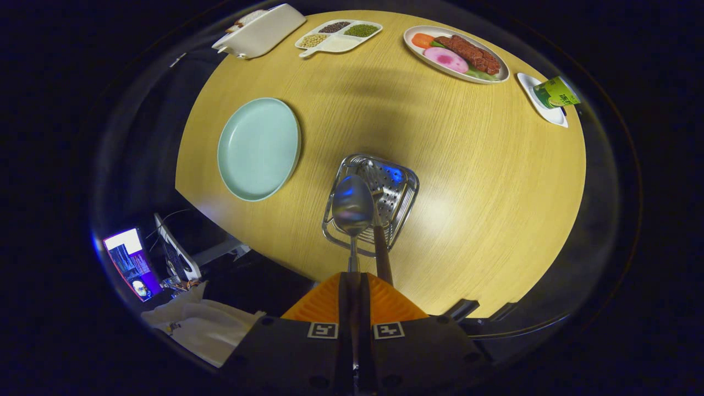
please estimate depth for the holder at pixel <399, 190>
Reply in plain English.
That's 24.0 cm.
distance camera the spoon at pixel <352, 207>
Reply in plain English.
Roughly 14.4 cm from the viewpoint.
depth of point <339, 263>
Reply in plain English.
29.3 cm or so.
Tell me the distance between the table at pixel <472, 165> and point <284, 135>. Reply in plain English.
The distance is about 29.7 cm.
